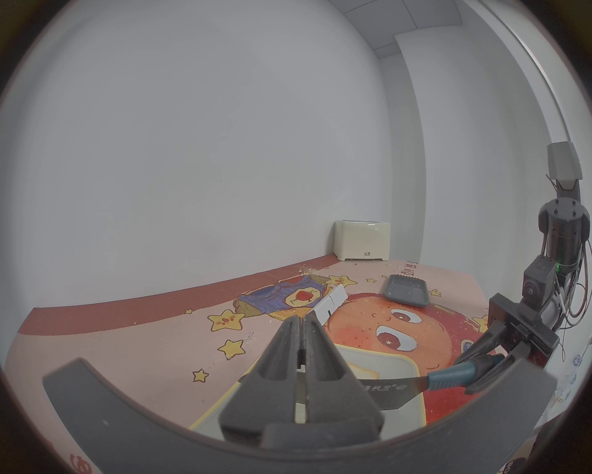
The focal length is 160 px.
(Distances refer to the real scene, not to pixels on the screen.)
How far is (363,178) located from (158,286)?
1.01 m

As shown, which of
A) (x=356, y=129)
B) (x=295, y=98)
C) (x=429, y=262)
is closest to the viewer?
(x=295, y=98)

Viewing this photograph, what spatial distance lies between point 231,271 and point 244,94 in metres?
0.50

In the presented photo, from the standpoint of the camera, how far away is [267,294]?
0.35 meters

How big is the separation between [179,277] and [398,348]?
0.45 meters

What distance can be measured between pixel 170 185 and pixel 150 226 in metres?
0.10

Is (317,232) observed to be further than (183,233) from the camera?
Yes

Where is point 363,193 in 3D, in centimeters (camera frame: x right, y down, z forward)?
(38.1, -24.8, 87.7)

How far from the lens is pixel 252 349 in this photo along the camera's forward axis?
0.19 meters

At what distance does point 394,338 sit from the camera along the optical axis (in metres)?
0.20

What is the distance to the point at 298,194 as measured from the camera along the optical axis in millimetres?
549

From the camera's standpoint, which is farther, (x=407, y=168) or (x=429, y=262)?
(x=407, y=168)

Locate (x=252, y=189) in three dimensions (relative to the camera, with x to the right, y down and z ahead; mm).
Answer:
(-123, -131, 430)

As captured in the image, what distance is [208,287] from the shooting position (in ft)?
1.16

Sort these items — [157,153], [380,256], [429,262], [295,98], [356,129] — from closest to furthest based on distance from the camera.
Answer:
[157,153], [295,98], [380,256], [356,129], [429,262]

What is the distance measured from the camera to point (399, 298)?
30.4cm

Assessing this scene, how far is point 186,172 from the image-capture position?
30.5 centimetres

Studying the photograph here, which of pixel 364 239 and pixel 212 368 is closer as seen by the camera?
pixel 212 368

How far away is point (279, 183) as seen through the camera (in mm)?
490

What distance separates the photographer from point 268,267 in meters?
0.50

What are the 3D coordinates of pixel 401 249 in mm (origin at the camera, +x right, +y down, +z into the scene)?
(946, 111, 1311)

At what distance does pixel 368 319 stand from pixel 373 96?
1492 millimetres

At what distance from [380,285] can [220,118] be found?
611 millimetres
